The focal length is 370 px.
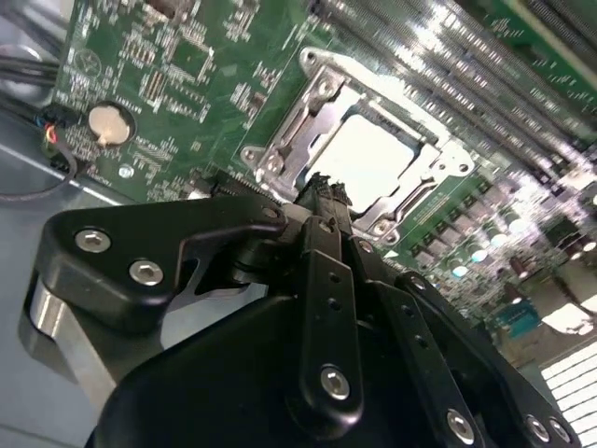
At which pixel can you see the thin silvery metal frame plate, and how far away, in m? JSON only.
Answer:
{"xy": [308, 112], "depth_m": 0.171}

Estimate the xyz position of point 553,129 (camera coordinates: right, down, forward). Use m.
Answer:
(0.120, -0.044, 0.171)

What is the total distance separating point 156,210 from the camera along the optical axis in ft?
0.286

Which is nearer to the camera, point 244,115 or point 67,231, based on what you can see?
point 67,231

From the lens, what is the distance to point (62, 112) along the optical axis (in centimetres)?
17.6

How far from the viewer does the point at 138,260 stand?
0.236ft

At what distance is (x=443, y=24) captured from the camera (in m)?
0.149

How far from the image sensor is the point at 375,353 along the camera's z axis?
84 mm

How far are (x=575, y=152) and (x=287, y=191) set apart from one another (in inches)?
5.47

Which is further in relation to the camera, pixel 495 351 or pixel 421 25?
pixel 421 25

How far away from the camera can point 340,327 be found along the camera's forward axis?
76mm

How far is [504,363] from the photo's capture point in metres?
0.095

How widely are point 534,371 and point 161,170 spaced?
0.818 feet

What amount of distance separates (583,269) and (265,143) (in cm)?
19.2

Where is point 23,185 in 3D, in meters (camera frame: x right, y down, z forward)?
(-0.135, -0.018, 0.181)

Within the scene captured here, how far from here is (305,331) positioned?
71mm

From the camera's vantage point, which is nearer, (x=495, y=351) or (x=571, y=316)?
(x=495, y=351)

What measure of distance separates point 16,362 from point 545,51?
0.217 m
